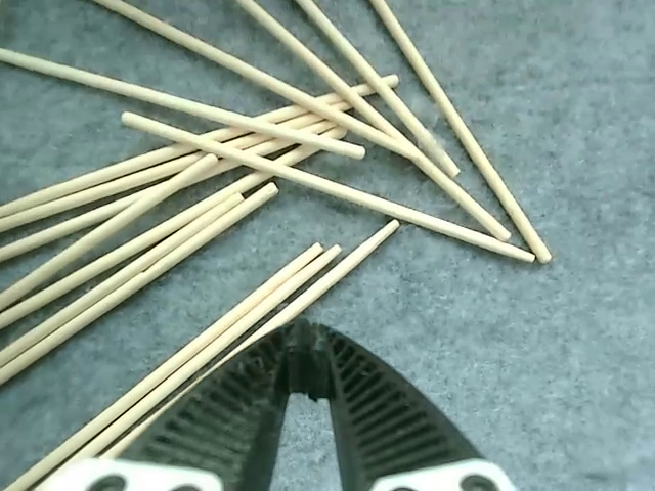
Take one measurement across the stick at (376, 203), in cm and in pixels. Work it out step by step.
True span ~ 19.3 cm
Opposite edges: (122, 116), (533, 258)
Span in the image = sqrt((533 - 122)**2 + (258 - 116)**2) = 435 px
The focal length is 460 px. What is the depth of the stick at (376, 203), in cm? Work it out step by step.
Distance from the camera = focal length * true span / span in the image = 460 * 19.3 / 435 = 20.4 cm
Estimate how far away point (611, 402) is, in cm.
20.3
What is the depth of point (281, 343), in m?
0.112
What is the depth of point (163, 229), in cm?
20.0
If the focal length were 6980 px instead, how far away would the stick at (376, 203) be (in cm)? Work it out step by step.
Distance from the camera = focal length * true span / span in the image = 6980 * 19.3 / 435 = 309.7 cm
